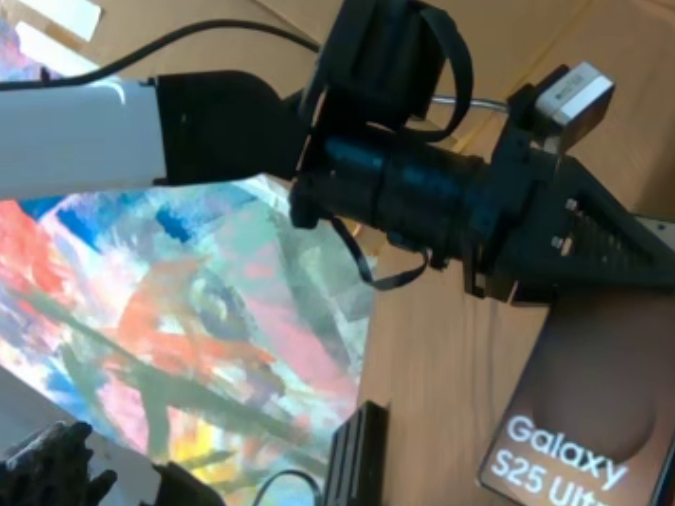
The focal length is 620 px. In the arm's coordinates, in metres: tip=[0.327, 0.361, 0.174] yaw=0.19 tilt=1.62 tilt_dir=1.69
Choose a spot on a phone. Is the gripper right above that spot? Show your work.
Phone: at (586, 444)
Spot straight below the gripper: below the picture
Gap right in the picture: about -0.038 m
Gap up in the picture: about 0.160 m
Picture right, in the arm's axes = (cos(yaw), sin(yaw)) = (cos(0.19), sin(0.19)) = (0.982, 0.189)
Picture up, in the arm's axes = (-sin(yaw), cos(yaw)) = (-0.189, 0.982)
Move = gap right * picture right + gap up * picture up = -0.038 * (0.982, 0.189) + 0.160 * (-0.189, 0.982) = (-0.068, 0.150) m
Target = tip + move = (0.327, 0.361) + (-0.068, 0.150) = (0.259, 0.511) m
Distance to move = sqrt((-0.068)^2 + 0.150^2) = 0.165 m
Lined up (within 0.02 m)? 0.165 >= 0.02, so no
